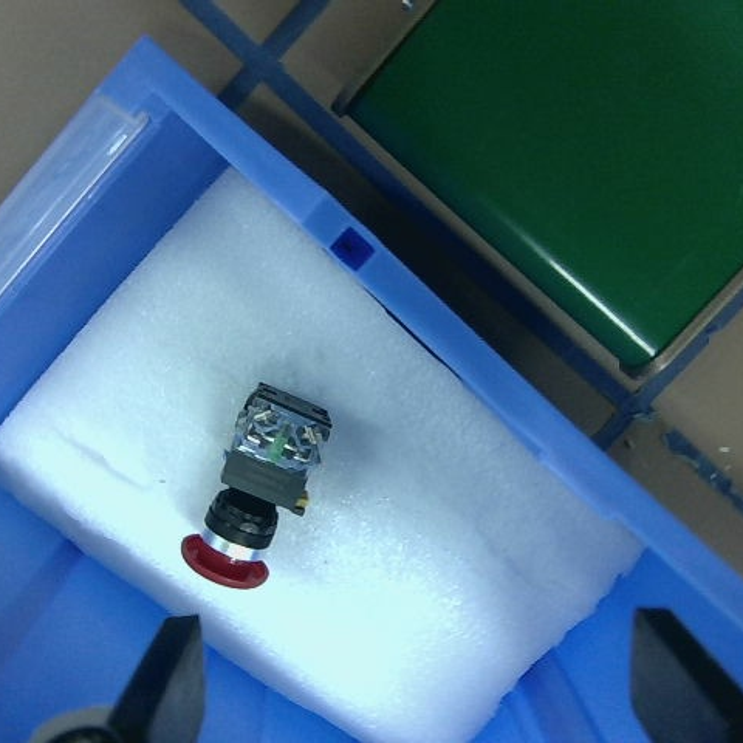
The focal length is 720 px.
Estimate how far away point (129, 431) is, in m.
0.324
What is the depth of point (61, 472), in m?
0.328
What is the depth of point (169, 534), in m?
0.335
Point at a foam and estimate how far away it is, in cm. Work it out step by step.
Position in the image: (441, 558)
Opposite edges: (100, 310), (511, 684)
Span in pixels = √((511 − 100)² + (684 − 310)²) = 556 px
True span ≈ 26.5 cm
Depth = focal length × true span / span in pixels = 720 × 26.5 / 556 = 34.3 cm
